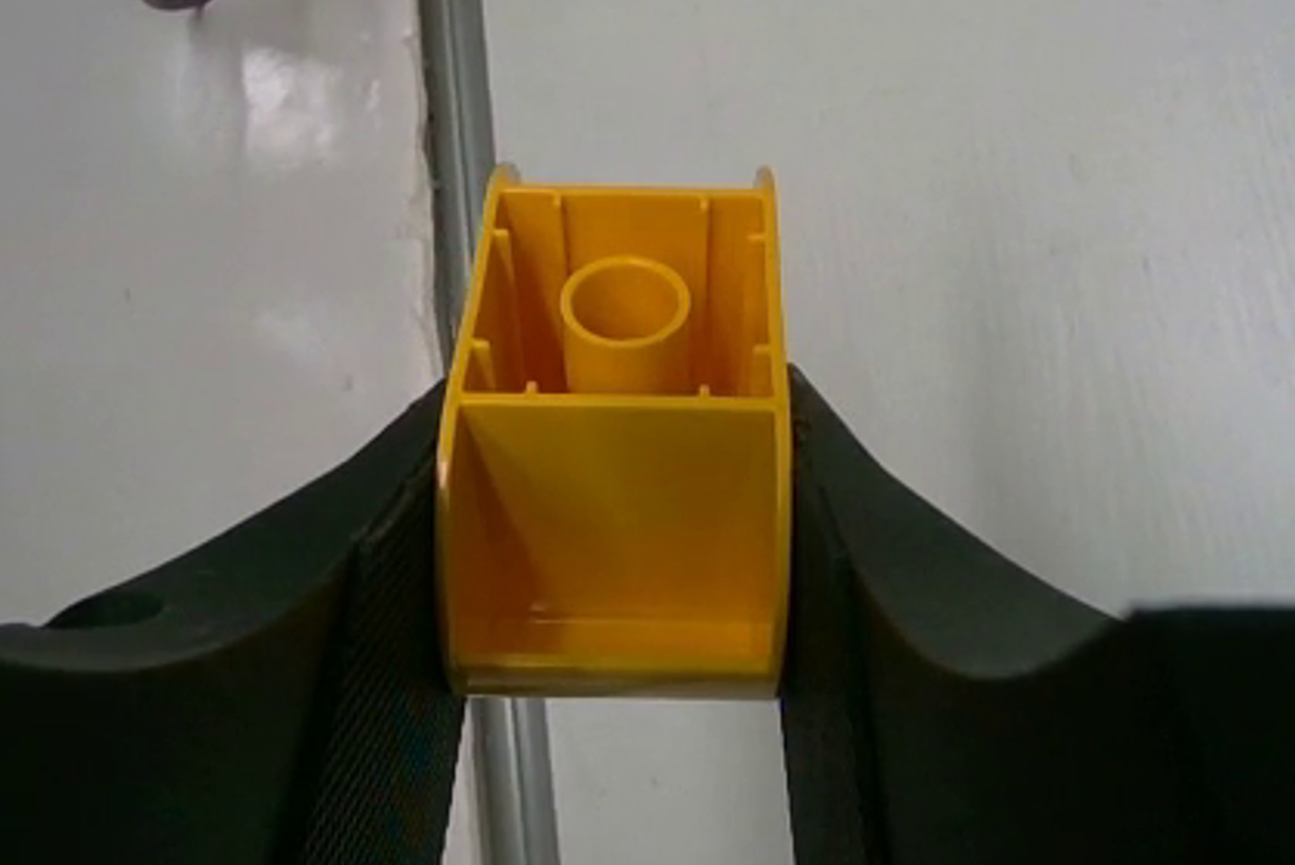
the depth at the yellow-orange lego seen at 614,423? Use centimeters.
10.9 cm
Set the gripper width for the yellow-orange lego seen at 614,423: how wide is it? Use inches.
1.3 in
